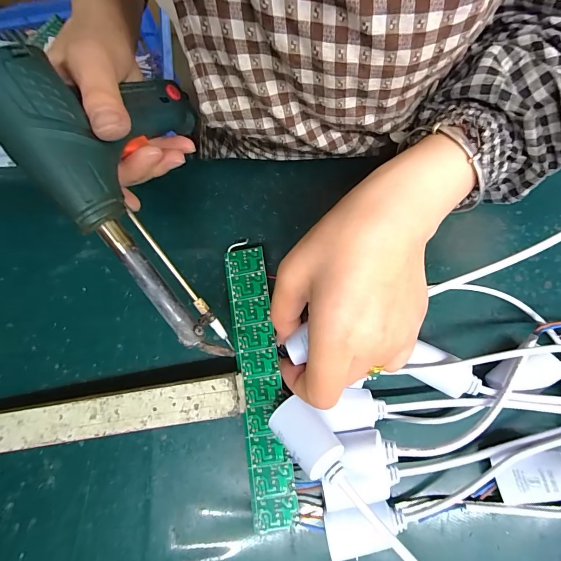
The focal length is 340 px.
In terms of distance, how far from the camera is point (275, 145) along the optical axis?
0.327 meters

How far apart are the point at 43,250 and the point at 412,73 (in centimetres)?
30.1

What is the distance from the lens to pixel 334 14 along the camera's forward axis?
0.175 m

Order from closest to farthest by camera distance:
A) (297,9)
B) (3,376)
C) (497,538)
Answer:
(297,9)
(497,538)
(3,376)

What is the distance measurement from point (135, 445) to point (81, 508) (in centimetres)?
5.0

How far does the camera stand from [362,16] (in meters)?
0.168

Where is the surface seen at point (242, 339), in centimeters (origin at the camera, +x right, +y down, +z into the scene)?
(-2.8, 4.3, 25.5)

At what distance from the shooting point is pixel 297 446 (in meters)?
0.206

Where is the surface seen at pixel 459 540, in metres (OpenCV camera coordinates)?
(0.122, 0.176, 0.233)

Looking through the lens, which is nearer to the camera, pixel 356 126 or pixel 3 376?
pixel 356 126

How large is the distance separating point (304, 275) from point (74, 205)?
12.6 cm

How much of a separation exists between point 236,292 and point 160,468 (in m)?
0.136

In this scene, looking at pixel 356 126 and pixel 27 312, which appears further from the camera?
pixel 27 312

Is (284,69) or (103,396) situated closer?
(284,69)

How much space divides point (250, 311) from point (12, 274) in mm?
200

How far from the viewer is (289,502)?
22.6 centimetres

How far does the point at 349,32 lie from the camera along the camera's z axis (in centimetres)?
17.9

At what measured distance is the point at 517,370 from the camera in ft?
0.744

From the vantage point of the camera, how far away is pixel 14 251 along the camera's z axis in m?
0.288

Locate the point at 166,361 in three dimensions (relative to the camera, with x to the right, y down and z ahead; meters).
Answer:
(-0.087, 0.062, 0.268)

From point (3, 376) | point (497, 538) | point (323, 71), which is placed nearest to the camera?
point (323, 71)

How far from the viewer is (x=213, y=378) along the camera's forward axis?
0.775 feet
